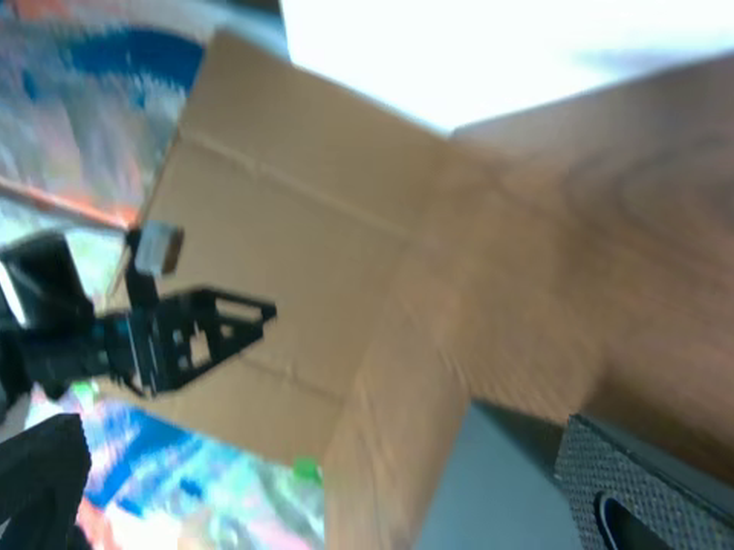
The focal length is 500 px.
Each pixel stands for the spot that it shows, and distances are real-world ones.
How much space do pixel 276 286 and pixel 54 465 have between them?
0.969m

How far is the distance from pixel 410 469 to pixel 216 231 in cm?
61.2

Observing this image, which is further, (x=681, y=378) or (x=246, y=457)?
(x=246, y=457)

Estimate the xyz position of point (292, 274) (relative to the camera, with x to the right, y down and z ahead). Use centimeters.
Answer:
(-15.9, -0.2, 103.5)

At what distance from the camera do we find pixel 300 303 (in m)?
1.051

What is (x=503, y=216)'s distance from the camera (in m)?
0.639

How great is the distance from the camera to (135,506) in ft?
3.726

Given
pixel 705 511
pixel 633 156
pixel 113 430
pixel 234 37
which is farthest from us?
pixel 113 430

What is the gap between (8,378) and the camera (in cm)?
37.2

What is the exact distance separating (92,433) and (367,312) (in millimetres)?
702

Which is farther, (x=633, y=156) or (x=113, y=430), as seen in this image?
(x=113, y=430)

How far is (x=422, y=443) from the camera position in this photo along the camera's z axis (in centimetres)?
63.9

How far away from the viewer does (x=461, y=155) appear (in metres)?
0.899

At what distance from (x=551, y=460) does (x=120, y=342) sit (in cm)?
31.8

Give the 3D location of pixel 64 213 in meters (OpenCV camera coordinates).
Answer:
(-0.640, -0.131, 0.989)

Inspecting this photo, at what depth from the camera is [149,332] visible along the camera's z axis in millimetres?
350

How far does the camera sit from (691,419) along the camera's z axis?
299 mm

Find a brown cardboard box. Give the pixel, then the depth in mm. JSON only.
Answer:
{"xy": [295, 260], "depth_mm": 1029}
